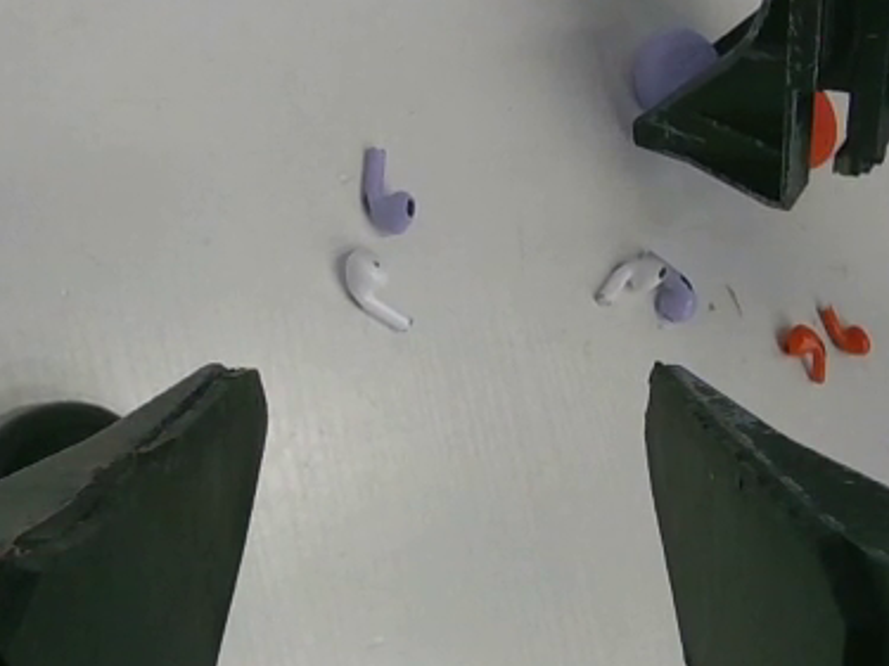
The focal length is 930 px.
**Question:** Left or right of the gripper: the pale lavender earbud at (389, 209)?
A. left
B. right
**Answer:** A

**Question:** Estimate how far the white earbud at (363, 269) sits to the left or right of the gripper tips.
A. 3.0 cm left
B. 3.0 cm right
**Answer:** A

